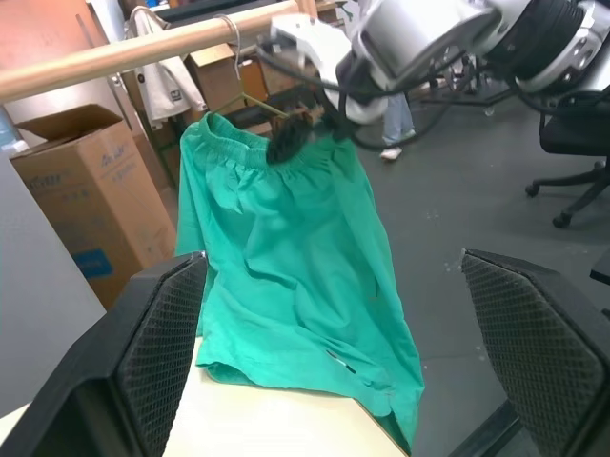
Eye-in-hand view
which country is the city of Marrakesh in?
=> Morocco
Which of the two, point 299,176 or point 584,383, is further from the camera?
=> My answer is point 299,176.
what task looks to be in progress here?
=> Handling or hanging a garment
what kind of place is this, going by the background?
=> It looks like an indoor lab or workshop with a grey floor.
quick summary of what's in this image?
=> A wrist camera view of green shorts hanging by a pale table, with a white and grey robot arm reaching in from the top and cardboard boxes behind.
